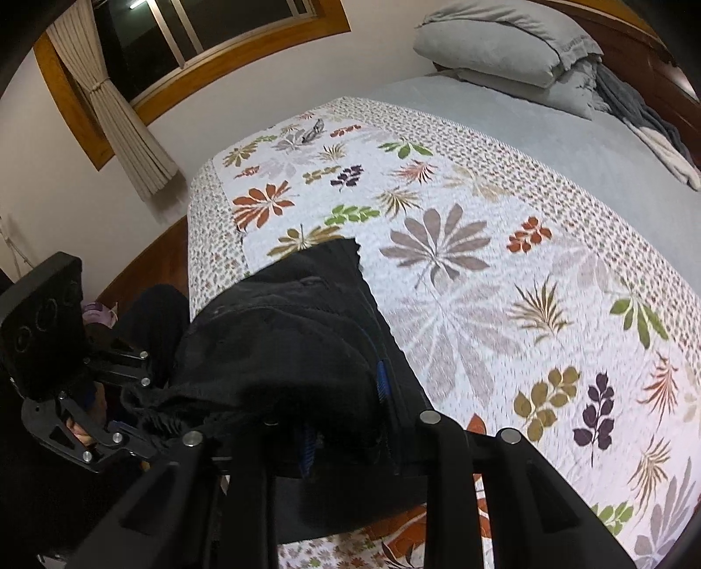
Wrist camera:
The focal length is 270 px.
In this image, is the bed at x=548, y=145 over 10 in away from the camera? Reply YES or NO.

YES

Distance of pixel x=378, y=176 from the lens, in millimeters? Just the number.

530

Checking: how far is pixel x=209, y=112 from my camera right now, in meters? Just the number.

1.064

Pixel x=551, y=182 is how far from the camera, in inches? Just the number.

15.6

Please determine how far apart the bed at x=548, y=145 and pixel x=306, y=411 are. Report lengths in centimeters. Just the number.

78.0

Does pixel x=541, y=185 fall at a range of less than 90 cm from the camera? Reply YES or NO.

YES

